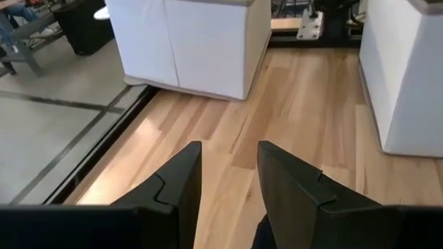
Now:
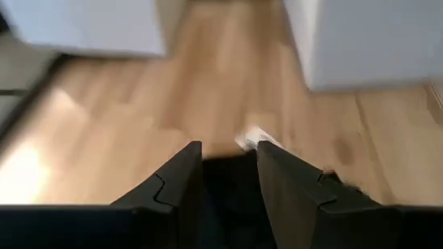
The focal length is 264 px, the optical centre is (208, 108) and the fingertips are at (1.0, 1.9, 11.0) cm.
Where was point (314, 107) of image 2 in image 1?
[389, 168]
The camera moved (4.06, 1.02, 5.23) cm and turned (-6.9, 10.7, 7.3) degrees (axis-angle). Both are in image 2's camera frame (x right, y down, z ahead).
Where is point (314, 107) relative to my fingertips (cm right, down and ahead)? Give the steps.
Match in image 1: (389, 168)
Lens distortion: small, but the shift is too small to rely on once the turn is undone
Estimated depth ≈ 33.9 cm
Right of the camera = (x - centre x) * depth / focal length = (314 - 208) * 33.9 / 264 = 13.6 cm
Down from the camera = (y - centre y) * depth / focal length = (107 - 108) * 33.9 / 264 = -0.1 cm
Offset = (right, down, depth) - fingertips = (13.6, -0.1, 33.9) - (1.0, 1.9, 11.0) = (12.6, -2.0, 22.9) cm
Would the fingertips close on that exact spot? no
